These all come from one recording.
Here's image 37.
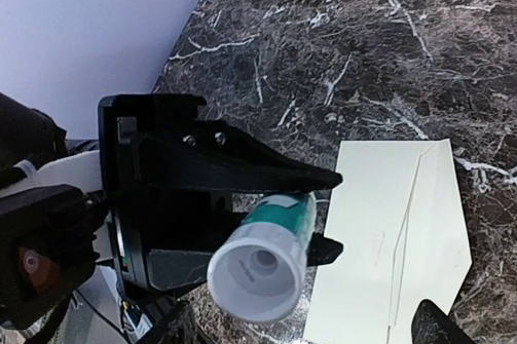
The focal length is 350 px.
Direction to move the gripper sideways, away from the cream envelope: left.
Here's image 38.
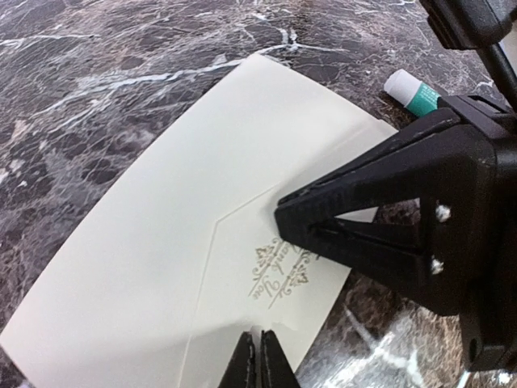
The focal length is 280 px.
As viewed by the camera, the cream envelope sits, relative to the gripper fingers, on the left.
